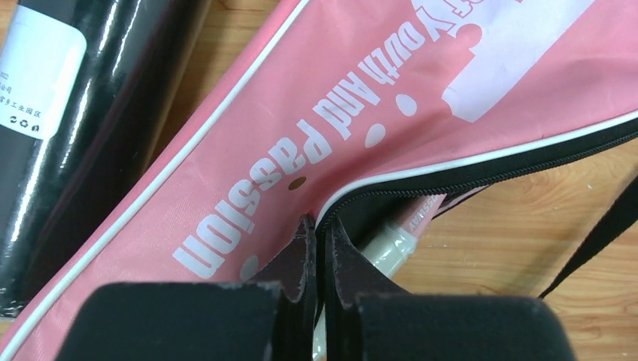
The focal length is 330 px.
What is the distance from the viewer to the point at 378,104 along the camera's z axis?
15.1cm

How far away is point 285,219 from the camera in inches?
5.91

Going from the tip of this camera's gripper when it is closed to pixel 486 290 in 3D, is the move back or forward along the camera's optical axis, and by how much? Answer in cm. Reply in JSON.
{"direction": "forward", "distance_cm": 6.8}

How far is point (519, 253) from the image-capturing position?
0.216 metres

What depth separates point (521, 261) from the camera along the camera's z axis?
21.7 centimetres

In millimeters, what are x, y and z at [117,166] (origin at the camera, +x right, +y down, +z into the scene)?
(-95, -8, 147)

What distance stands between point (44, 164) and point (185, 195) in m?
0.059

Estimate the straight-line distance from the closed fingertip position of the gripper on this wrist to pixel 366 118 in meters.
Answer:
0.052

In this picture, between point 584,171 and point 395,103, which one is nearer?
point 395,103

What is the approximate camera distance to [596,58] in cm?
16.1

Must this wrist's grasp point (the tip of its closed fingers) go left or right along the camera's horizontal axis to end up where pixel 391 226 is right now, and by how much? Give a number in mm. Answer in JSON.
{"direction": "right", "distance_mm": 33}

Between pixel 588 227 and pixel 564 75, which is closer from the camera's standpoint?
pixel 564 75

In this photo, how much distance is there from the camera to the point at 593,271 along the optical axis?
0.223m

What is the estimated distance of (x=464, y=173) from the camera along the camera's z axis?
0.418 feet

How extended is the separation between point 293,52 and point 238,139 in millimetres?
50

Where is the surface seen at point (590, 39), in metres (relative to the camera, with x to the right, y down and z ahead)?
(0.135, -0.073, 0.163)

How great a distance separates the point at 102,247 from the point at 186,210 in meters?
0.036

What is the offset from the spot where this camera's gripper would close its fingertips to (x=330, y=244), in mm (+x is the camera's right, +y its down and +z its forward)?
(3, 2, -44)

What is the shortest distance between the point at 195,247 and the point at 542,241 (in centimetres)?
21.6

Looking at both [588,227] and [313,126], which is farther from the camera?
[588,227]

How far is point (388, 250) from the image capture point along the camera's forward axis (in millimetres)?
155

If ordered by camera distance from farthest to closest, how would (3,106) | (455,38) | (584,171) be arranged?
(584,171) → (455,38) → (3,106)

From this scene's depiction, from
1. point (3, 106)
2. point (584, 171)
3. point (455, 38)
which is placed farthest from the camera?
point (584, 171)

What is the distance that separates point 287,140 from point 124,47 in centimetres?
7.6

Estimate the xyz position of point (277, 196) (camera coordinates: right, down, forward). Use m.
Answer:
(-0.022, 0.006, 0.149)

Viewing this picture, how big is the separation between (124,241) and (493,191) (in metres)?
0.208

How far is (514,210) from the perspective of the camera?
212mm
